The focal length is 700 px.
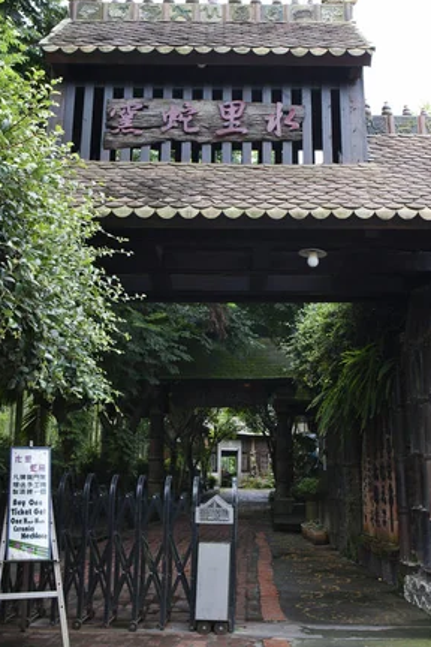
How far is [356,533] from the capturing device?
11.0m

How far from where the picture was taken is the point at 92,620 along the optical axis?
22.0 ft

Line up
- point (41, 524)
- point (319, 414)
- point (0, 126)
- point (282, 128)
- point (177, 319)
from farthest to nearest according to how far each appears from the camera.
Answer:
point (177, 319) > point (319, 414) > point (282, 128) > point (41, 524) > point (0, 126)

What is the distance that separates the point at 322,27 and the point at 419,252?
3819 millimetres

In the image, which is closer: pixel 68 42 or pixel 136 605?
pixel 136 605

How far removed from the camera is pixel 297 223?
640cm

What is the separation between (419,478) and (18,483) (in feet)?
14.2

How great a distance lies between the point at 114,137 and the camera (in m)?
8.26

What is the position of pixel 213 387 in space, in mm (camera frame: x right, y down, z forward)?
(-50, 1592, 17736)

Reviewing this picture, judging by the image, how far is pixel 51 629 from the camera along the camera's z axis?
6405mm

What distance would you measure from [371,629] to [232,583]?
1.34 meters

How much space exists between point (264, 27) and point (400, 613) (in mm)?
7277

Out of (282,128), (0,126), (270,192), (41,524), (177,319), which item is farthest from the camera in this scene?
(177,319)

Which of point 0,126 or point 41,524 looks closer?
point 0,126

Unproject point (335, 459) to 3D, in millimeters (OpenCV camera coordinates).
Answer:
(2198, 2457, 12787)

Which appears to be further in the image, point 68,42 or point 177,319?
point 177,319

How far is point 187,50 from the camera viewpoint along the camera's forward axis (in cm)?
815

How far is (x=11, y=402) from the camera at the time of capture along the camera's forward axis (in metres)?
12.7

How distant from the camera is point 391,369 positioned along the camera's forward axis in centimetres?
854

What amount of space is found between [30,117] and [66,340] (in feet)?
5.16

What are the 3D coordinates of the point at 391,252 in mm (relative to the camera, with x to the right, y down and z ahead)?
(1876, -759, 7325)

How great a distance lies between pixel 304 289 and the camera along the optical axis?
8329mm

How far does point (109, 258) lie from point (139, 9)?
12.7 ft
